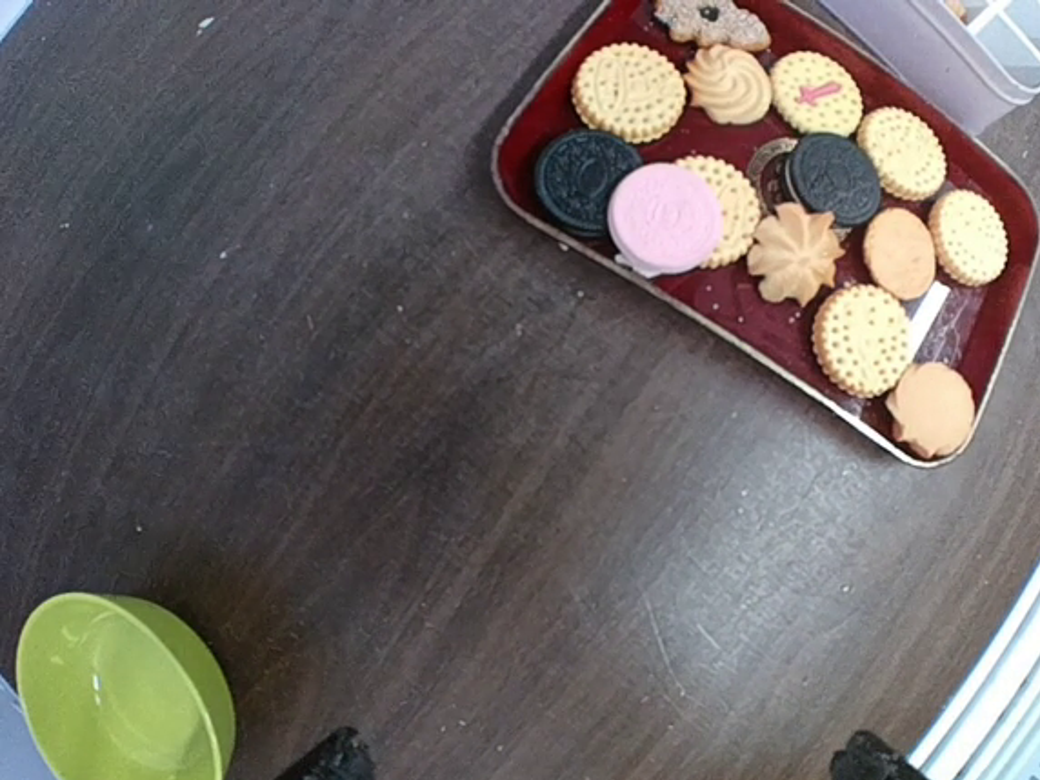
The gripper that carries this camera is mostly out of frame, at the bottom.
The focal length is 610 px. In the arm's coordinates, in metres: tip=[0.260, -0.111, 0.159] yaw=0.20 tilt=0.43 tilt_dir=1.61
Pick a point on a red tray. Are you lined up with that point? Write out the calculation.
Red tray: at (971, 331)
Where the gripper would land: (576, 584)
Gap right in the image ≈ 0.189 m
Gap up in the image ≈ 0.114 m
Image right, in the arm's axes = (cos(yaw), sin(yaw)) = (cos(0.20), sin(0.20)) = (0.980, 0.199)
Image up, in the arm's axes = (-sin(yaw), cos(yaw)) = (-0.199, 0.980)
Move = gap right * image right + gap up * image up = 0.189 * (0.980, 0.199) + 0.114 * (-0.199, 0.980) = (0.163, 0.149) m
New position = tip + move = (0.260, -0.111) + (0.163, 0.149) = (0.423, 0.038) m
Distance to move = sqrt(0.163^2 + 0.149^2) = 0.221 m
Lined up (within 0.02 m)? 0.221 >= 0.02, so no
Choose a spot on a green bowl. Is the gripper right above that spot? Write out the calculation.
Green bowl: at (122, 690)
Where the gripper would land: (576, 584)
Gap right in the image ≈ -0.217 m
Gap up in the image ≈ -0.060 m
Image right, in the arm's axes = (cos(yaw), sin(yaw)) = (cos(0.20), sin(0.20)) = (0.980, 0.199)
Image up, in the arm's axes = (-sin(yaw), cos(yaw)) = (-0.199, 0.980)
Move = gap right * image right + gap up * image up = -0.217 * (0.980, 0.199) + (-0.060) * (-0.199, 0.980) = (-0.201, -0.102) m
New position = tip + move = (0.260, -0.111) + (-0.201, -0.102) = (0.059, -0.213) m
Distance to move = sqrt((-0.201)^2 + (-0.102)^2) = 0.225 m
Lined up (within 0.02 m)? 0.225 >= 0.02, so no
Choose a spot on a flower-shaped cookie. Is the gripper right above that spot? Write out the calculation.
Flower-shaped cookie: at (710, 22)
Where the gripper would land: (576, 584)
Gap right in the image ≈ 0.057 m
Gap up in the image ≈ 0.252 m
Image right, in the arm's axes = (cos(yaw), sin(yaw)) = (cos(0.20), sin(0.20)) = (0.980, 0.199)
Image up, in the arm's axes = (-sin(yaw), cos(yaw)) = (-0.199, 0.980)
Move = gap right * image right + gap up * image up = 0.057 * (0.980, 0.199) + 0.252 * (-0.199, 0.980) = (0.006, 0.258) m
New position = tip + move = (0.260, -0.111) + (0.006, 0.258) = (0.266, 0.147) m
Distance to move = sqrt(0.006^2 + 0.258^2) = 0.258 m
Lined up (within 0.02 m)? 0.258 >= 0.02, so no
